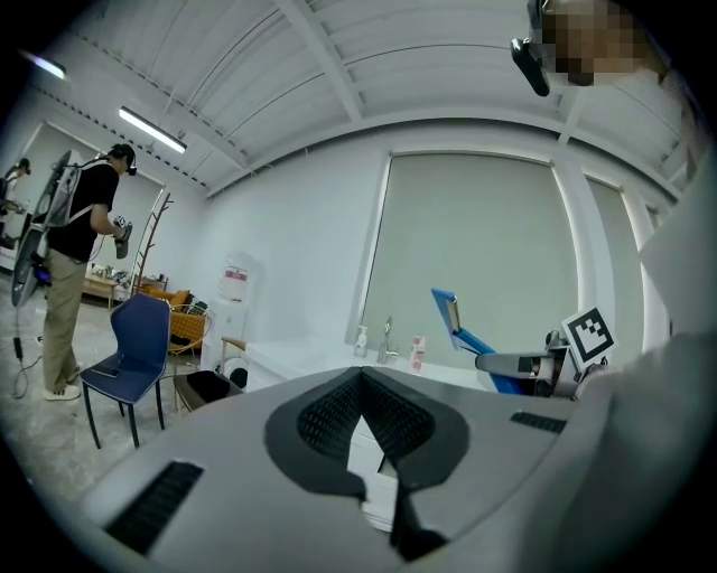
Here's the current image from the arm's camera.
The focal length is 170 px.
Operator: Looking at this photo, what's the depth of the point at [456, 285]?
Robot: 0.98 m
Operator: What's the distance from my viewpoint to the point at [215, 253]?
Robot: 2.02 m
Operator: From the camera, how far is the point at [437, 265]?
Robot: 1.05 m
